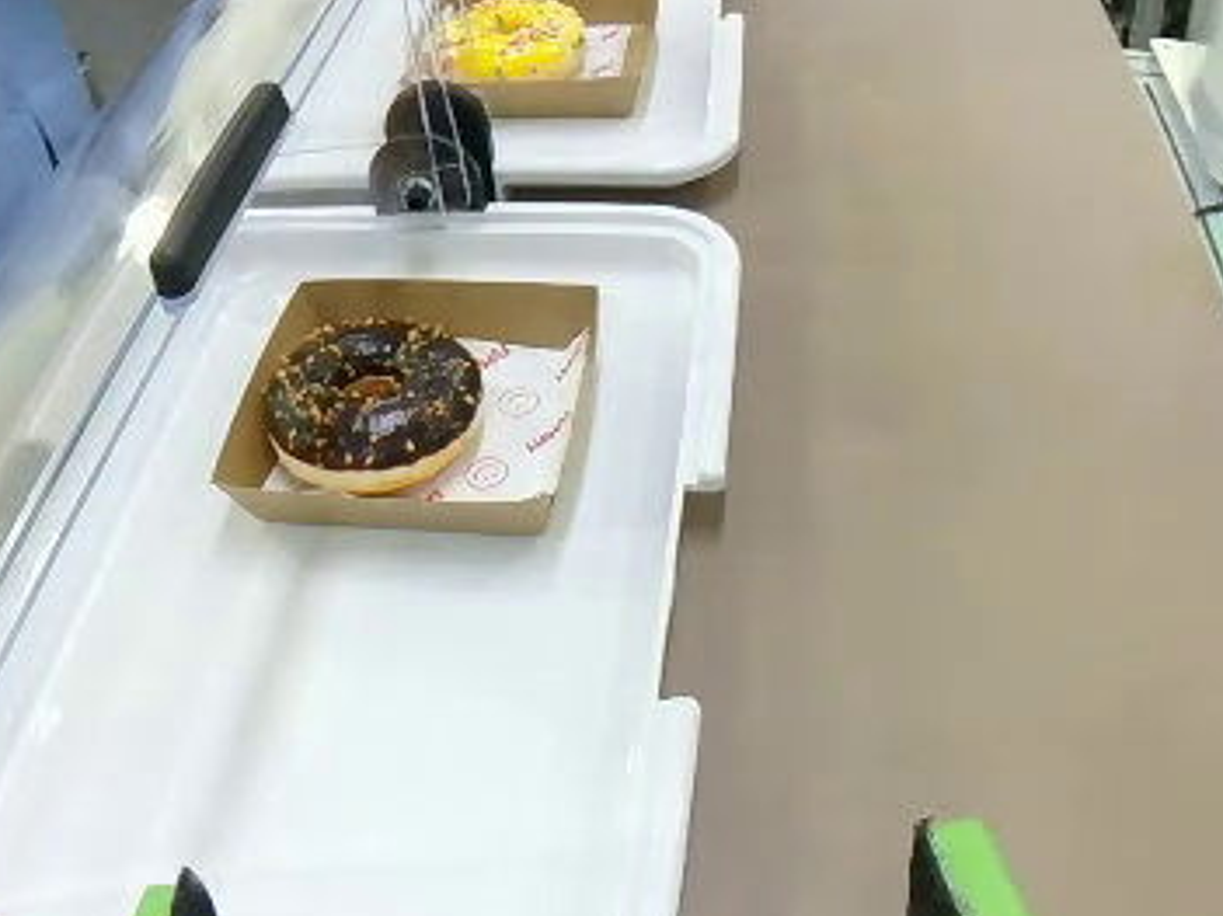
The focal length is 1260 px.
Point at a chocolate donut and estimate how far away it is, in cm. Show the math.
Location: (374, 395)
Edges: (263, 395), (479, 395)
Span in the image = 479 − 263 = 216 px
Actual span ≈ 9.2 cm
Distance = focal length × actual span ÷ span in the image = 1260 × 9.2 ÷ 216 = 53.7 cm
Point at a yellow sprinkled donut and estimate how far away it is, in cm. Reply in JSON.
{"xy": [510, 33], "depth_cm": 72.8}
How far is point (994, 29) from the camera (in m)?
0.734
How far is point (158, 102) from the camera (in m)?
0.406
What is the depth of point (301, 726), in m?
0.455
